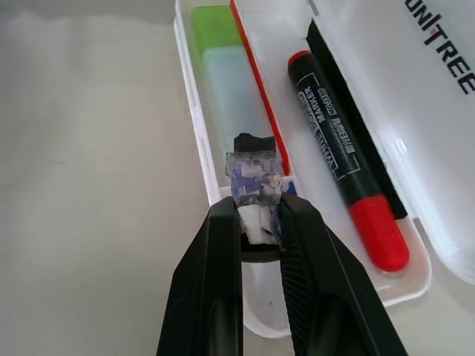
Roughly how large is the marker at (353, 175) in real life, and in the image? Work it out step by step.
Physical span ≈ 13.5 cm
Edges: (298, 52), (397, 270)
Apparent span = sqrt((397 - 298)^2 + (270 - 52)^2) = 239 px
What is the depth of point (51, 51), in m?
0.183
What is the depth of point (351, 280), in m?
0.062
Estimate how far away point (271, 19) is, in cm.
21.4
